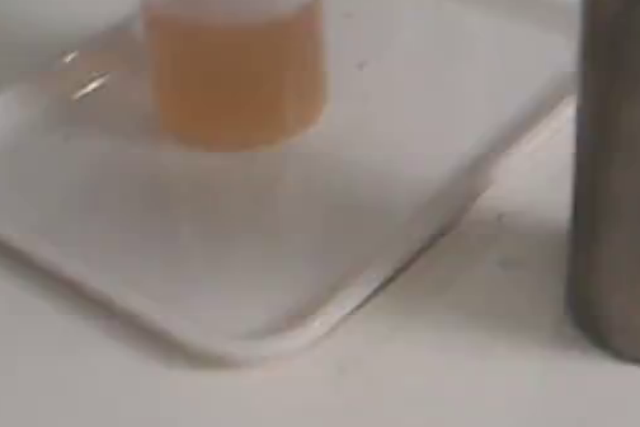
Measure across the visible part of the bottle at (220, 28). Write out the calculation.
Real span: about 7.0 cm
Endpoints: (143, 30), (322, 26)
Span in pixels = sqrt((322 - 143)^2 + (30 - 26)^2) = 179 px
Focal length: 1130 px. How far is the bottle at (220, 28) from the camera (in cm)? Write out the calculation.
Depth = focal length * real span / span in pixels = 1130 * 7.0 / 179 = 44.2 cm
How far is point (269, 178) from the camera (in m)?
0.45
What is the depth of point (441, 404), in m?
0.36
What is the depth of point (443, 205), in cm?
43.3
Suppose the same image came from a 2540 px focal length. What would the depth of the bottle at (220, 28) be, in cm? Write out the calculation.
Depth = focal length * real span / span in pixels = 2540 * 7.0 / 179 = 99.3 cm
